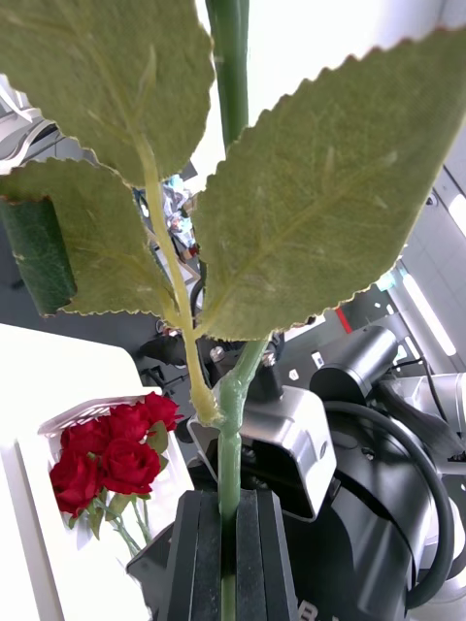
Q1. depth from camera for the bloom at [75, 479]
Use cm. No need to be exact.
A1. 50 cm

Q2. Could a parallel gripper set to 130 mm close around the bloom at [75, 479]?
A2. yes

